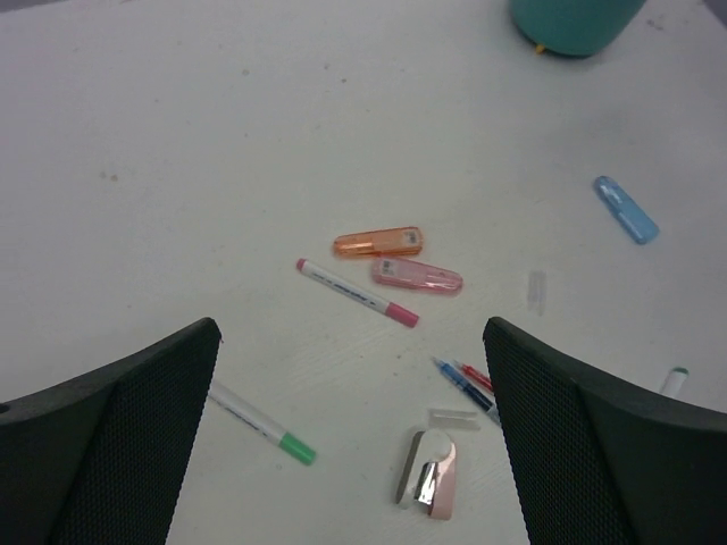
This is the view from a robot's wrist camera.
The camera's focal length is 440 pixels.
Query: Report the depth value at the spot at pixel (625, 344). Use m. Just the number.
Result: 0.425
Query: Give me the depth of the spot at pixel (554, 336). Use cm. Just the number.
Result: 41.9
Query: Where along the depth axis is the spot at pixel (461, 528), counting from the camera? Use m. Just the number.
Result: 0.354
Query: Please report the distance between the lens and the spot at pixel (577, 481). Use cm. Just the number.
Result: 8.6
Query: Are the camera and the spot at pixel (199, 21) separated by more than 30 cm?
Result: yes
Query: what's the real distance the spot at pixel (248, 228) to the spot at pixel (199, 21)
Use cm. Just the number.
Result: 27.0
